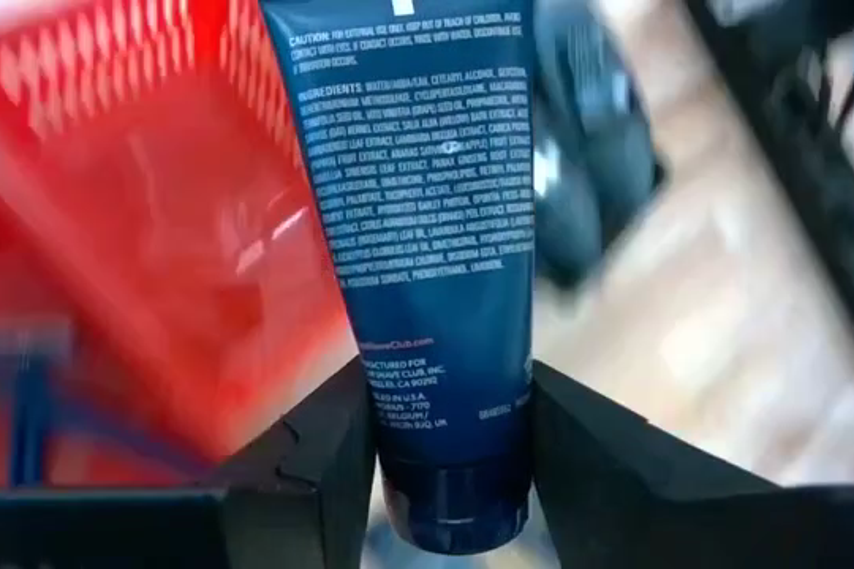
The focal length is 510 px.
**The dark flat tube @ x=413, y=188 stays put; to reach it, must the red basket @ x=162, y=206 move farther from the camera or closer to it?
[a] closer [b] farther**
a

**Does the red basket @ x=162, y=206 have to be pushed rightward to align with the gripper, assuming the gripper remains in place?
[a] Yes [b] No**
a

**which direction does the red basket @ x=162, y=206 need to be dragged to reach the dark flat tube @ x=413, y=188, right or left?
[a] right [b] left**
a

